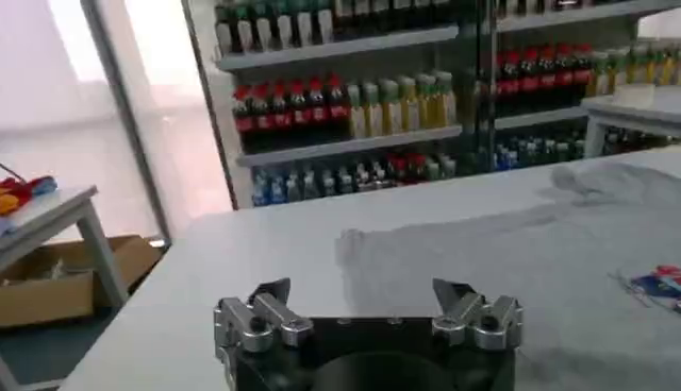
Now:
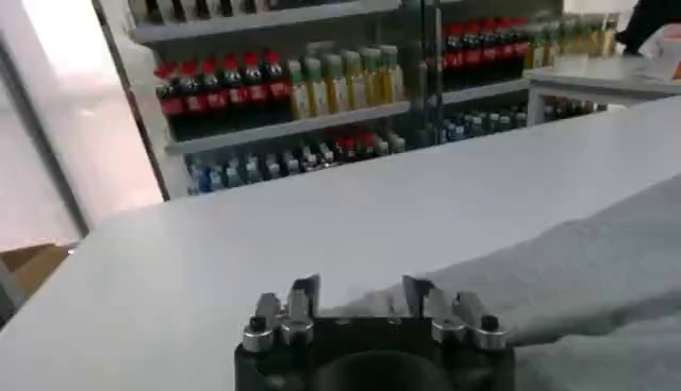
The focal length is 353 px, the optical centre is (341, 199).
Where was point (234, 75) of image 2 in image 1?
[299, 98]
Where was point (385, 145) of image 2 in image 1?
[436, 166]
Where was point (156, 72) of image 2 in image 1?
[234, 95]
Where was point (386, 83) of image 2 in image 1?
[439, 108]
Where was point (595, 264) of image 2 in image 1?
[582, 291]
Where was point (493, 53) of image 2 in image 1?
[551, 80]
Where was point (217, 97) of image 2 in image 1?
[284, 117]
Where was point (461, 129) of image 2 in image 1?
[514, 154]
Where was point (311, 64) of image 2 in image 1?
[369, 89]
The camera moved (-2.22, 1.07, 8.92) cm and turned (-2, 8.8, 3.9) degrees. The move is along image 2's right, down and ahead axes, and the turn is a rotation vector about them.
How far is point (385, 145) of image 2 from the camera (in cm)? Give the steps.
Match in image 1: (436, 166)
Lens distortion: small
Corrected for the turn = (436, 166) rotated by (2, -8.8, -3.9) degrees = (377, 150)
Shift in x = 377 − 385 = -8 px, too small to triangulate
Depth by eye ≈ 136.8 cm
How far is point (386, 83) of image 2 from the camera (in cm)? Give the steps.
Match in image 1: (439, 108)
Lens distortion: small
Corrected for the turn = (439, 108) rotated by (2, -8.8, -3.9) degrees = (377, 93)
Shift in y = 93 − 83 = 10 px
Pixels from centre = 93 − 199 = -106 px
Depth = (focal length × move down − pixels from centre × move ahead) ÷ shift = (353 × 1.07 − (-106) × 8.92) ÷ 10 = (377.71 − (-945.52)) ÷ 10 = 1323.23 ÷ 10 = 132.3 cm
